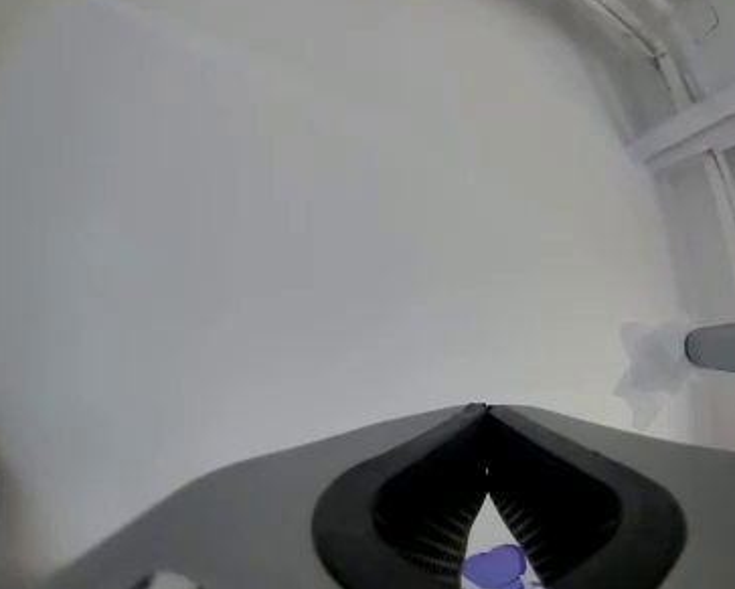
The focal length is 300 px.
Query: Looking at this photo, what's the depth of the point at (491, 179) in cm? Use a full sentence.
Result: The point at (491, 179) has a depth from the camera of 79.9 cm.
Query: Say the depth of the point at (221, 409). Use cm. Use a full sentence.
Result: Along the camera's viewing axis, the point at (221, 409) is 59.0 cm out.
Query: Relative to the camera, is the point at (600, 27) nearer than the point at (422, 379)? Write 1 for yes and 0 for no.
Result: 0
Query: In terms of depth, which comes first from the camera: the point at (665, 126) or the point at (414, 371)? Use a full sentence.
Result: Comparing the point at (665, 126) and the point at (414, 371), the smaller distance from the camera belongs to the point at (414, 371).
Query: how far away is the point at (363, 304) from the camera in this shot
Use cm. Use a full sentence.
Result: The depth at the point at (363, 304) is 67.4 cm.
